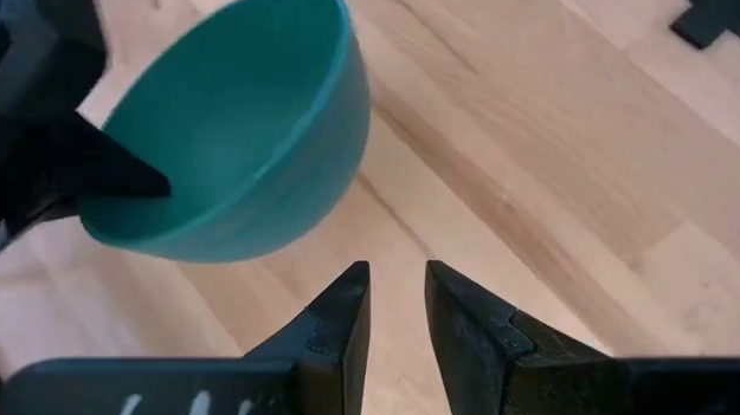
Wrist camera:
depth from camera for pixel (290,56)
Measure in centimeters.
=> Maybe 20.2 cm.
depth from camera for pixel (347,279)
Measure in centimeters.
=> Maybe 8.9 cm.
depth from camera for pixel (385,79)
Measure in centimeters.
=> Maybe 29.9 cm.
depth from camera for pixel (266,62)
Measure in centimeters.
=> Maybe 20.8 cm.
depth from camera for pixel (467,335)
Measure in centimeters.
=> Maybe 7.7 cm.
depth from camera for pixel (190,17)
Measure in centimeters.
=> Maybe 35.4 cm.
